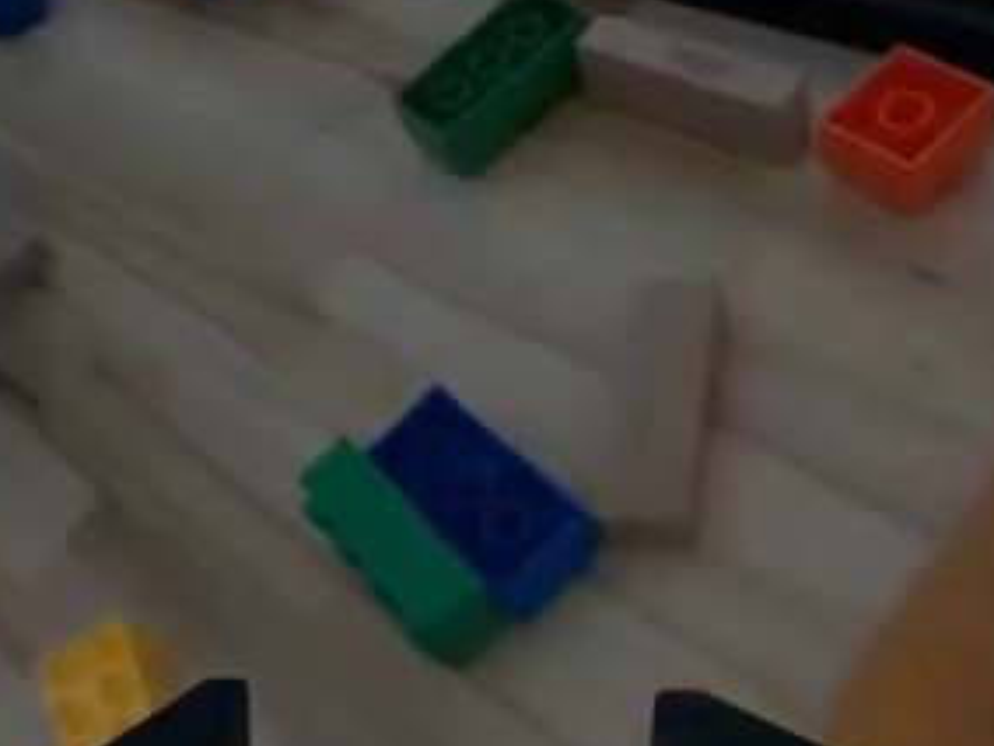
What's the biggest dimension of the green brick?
About 7.0 centimetres.
